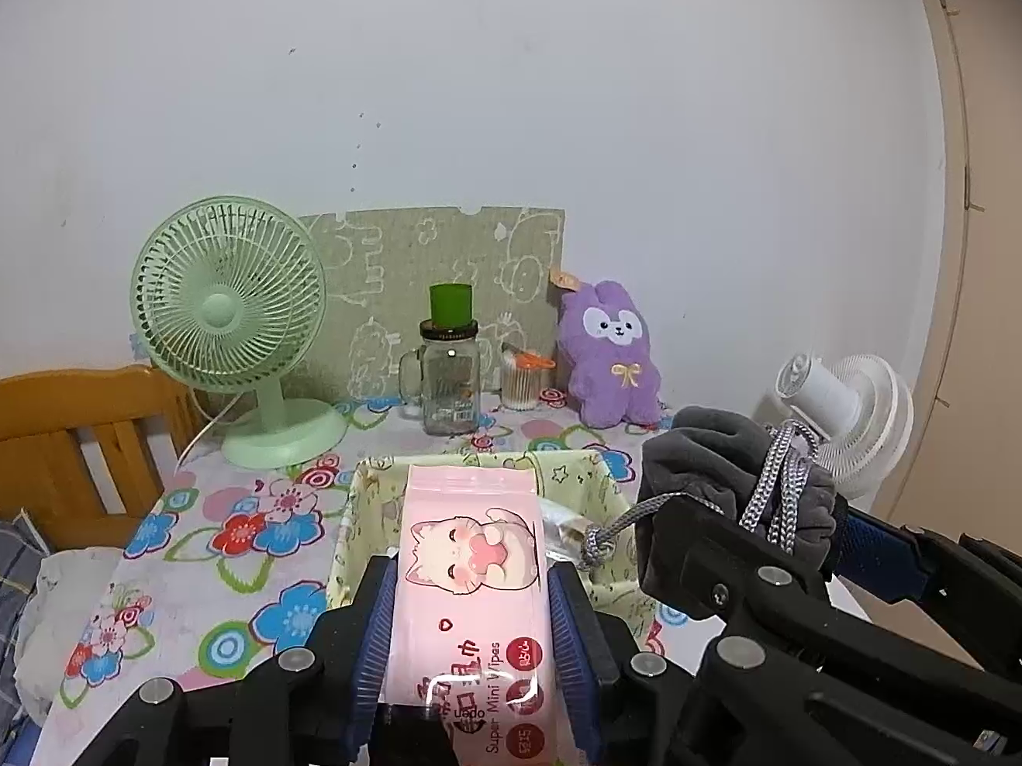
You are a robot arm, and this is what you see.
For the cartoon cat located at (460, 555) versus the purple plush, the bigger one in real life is the purple plush.
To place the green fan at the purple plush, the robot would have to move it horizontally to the right in the image.
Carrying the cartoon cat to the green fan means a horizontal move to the left in the frame.
